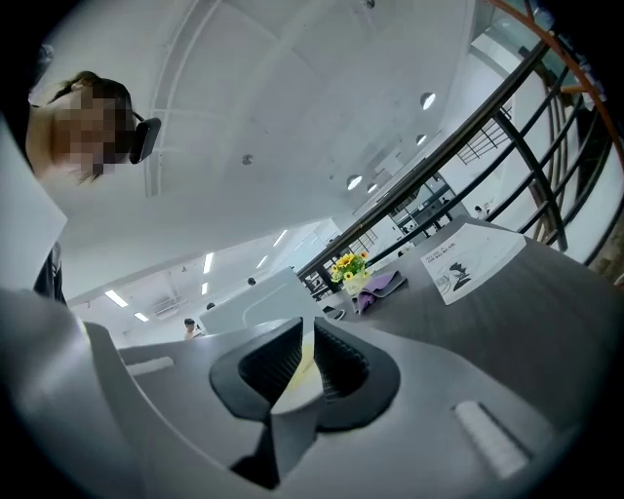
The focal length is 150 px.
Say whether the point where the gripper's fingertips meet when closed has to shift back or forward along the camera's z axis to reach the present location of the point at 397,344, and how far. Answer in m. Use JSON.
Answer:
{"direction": "back", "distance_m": 0.044}

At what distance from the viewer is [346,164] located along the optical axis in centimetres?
425.2

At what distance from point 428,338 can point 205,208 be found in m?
2.967

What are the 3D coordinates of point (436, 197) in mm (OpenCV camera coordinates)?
(5172, -2072, 4728)

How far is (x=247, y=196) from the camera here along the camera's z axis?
2.926 meters

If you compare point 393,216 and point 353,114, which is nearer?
point 353,114

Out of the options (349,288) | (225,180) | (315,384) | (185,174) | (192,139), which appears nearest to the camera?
(315,384)

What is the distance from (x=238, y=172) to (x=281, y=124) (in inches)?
49.77

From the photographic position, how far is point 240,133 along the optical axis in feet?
6.651

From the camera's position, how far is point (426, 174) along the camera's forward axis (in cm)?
52.4

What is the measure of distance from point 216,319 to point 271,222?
2.990 metres

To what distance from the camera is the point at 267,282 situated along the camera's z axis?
1.255 ft

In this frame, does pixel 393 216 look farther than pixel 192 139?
Yes

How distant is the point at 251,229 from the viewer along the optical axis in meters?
2.686

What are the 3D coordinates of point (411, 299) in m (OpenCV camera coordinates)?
(0.236, 0.118, 0.289)

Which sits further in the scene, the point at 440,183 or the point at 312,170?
the point at 440,183

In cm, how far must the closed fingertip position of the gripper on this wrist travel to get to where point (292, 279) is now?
33.7

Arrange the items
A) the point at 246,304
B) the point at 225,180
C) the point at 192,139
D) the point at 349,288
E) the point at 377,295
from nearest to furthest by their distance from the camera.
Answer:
1. the point at 246,304
2. the point at 377,295
3. the point at 349,288
4. the point at 192,139
5. the point at 225,180

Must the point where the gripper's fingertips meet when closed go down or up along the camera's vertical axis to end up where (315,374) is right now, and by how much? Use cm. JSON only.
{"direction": "down", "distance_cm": 21.5}

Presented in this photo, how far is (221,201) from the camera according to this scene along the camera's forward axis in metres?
2.484

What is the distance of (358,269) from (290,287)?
0.294 m

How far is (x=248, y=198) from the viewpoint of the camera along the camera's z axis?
9.583 ft

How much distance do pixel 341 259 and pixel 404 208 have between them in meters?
6.927

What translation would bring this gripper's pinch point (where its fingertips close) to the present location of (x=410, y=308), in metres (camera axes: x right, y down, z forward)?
(0.225, 0.076, 0.160)

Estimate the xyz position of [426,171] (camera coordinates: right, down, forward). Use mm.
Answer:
(527, -347, 514)

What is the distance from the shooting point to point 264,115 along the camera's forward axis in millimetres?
1982

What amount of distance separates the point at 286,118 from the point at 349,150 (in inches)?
89.65
